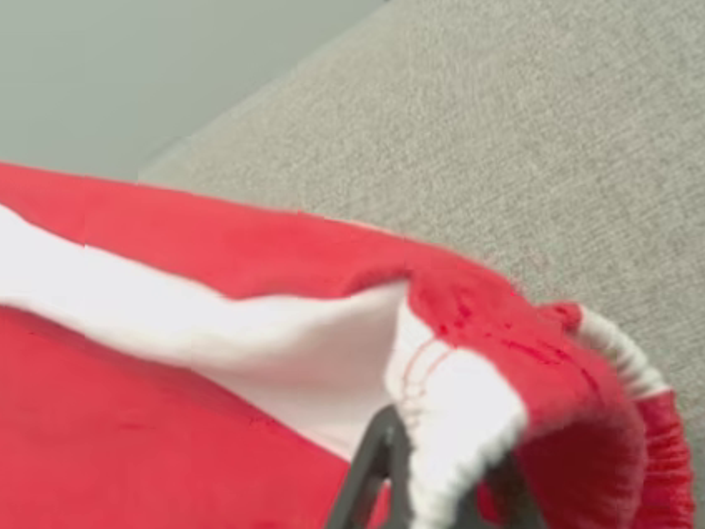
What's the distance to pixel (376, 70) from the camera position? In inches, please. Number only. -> 13.3
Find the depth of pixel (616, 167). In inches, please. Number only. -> 8.1
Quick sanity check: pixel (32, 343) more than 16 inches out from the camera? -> No
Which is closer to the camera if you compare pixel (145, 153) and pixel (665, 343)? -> pixel (665, 343)
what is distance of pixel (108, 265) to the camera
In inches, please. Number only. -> 6.8
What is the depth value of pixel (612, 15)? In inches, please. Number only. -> 10.1
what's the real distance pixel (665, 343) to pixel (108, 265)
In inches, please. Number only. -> 4.5
